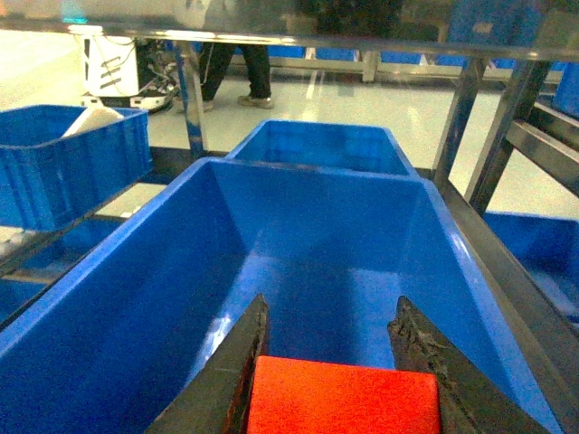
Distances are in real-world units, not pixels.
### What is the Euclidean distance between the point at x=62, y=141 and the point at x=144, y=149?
Roughly 305 mm.

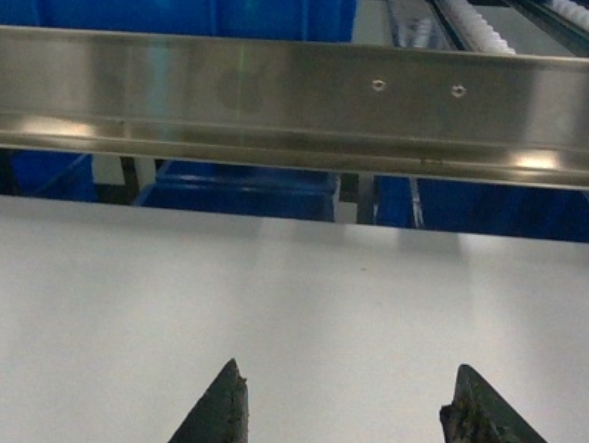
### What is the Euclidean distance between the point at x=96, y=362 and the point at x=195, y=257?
Roughly 129 mm.

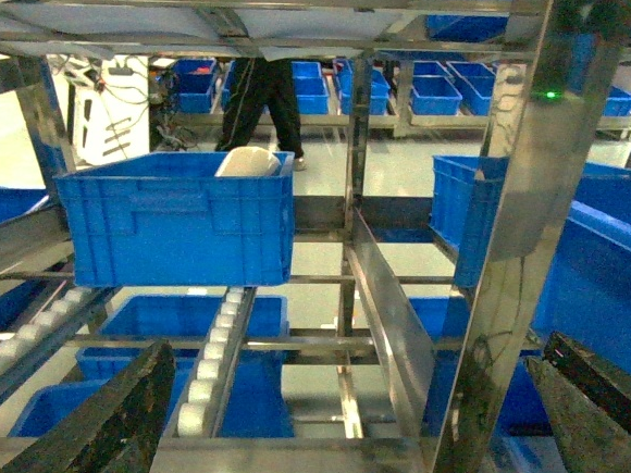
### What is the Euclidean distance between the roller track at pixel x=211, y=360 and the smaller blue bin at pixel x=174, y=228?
Roughly 216 mm.

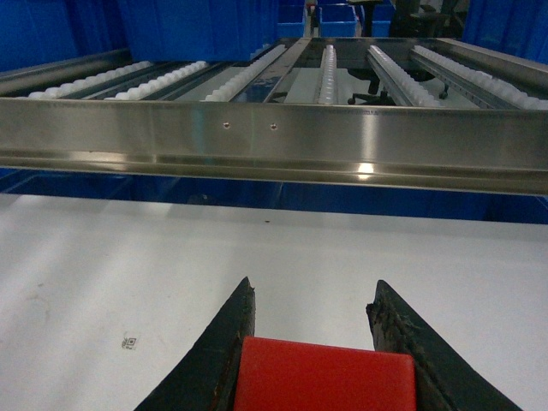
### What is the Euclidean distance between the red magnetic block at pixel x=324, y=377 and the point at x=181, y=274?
Roughly 395 mm.

